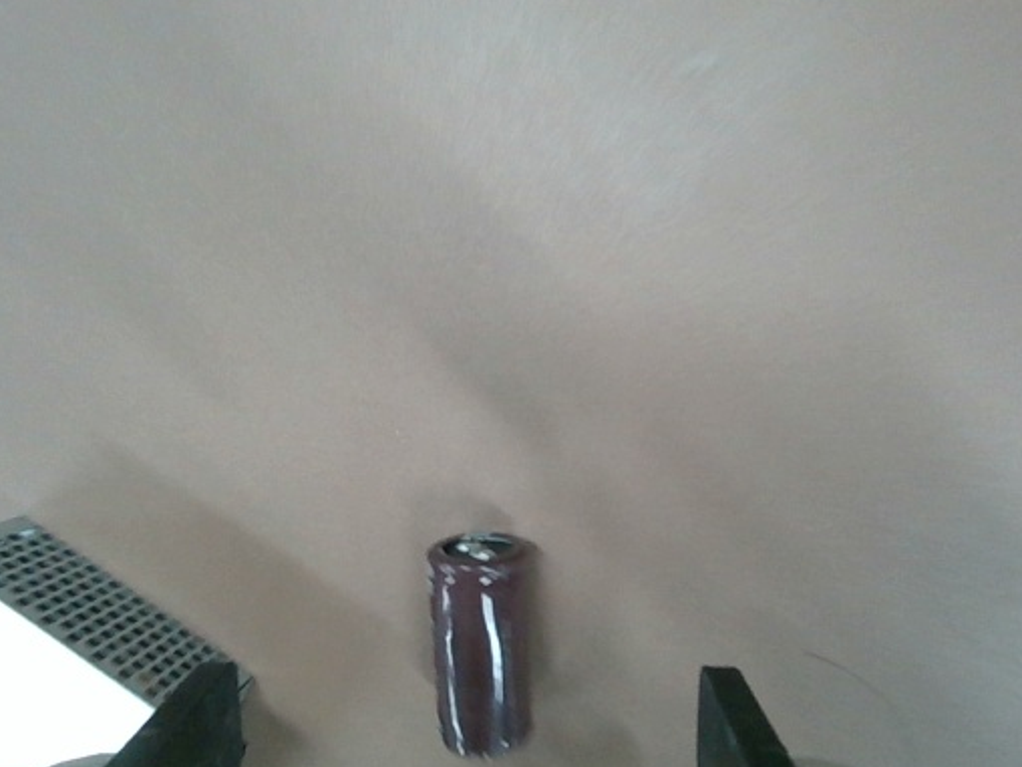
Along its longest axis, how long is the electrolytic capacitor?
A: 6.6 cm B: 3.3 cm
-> A
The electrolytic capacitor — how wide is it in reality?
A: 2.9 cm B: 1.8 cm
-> A
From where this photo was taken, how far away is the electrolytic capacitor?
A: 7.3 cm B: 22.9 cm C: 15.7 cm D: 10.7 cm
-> B
